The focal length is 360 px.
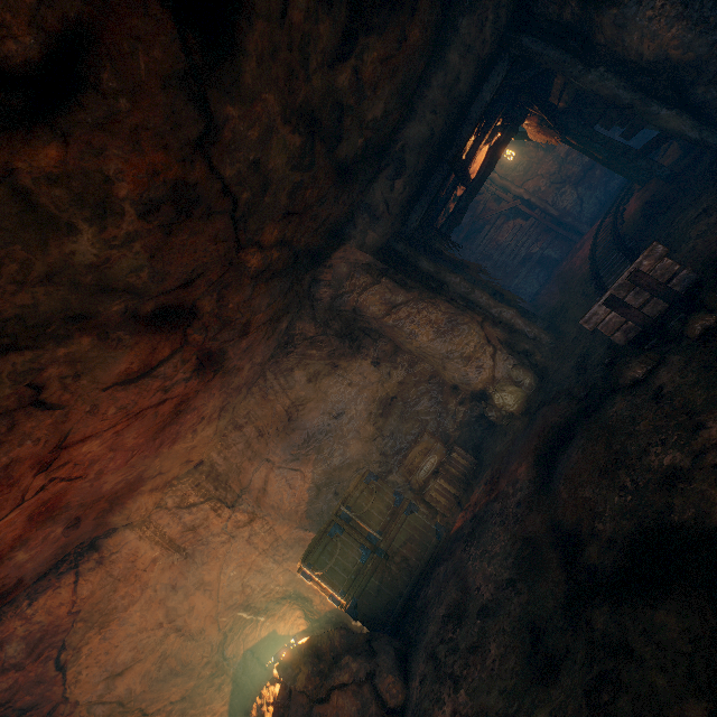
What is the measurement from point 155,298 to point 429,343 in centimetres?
533

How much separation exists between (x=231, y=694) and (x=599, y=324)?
9243mm

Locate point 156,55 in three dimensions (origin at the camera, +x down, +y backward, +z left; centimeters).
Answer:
(-202, -239, 135)

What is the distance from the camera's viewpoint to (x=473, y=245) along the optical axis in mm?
15477

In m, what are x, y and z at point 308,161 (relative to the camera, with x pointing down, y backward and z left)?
(-2.64, -4.81, 0.67)

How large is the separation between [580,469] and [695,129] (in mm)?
6252

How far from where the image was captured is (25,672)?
5.64 m

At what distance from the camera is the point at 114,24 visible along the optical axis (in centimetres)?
210

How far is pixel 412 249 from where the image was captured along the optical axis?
8203mm

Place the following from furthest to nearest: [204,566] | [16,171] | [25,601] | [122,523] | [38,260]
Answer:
1. [204,566]
2. [122,523]
3. [25,601]
4. [38,260]
5. [16,171]

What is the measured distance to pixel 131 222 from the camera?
120 inches

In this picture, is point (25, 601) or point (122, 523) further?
point (122, 523)

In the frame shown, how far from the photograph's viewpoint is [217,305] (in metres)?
5.00

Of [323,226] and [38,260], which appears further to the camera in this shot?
[323,226]

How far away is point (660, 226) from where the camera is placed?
6.87m

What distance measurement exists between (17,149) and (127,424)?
11.9 feet

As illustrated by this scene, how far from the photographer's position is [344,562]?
6070mm

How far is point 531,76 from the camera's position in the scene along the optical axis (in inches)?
282

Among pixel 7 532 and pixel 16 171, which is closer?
pixel 16 171

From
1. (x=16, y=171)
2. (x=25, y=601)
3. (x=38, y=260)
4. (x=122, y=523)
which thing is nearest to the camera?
(x=16, y=171)

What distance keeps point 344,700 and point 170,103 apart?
6557 millimetres

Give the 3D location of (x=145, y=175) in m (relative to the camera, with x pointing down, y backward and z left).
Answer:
(-1.43, -2.80, 1.67)

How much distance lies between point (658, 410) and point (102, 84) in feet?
16.5
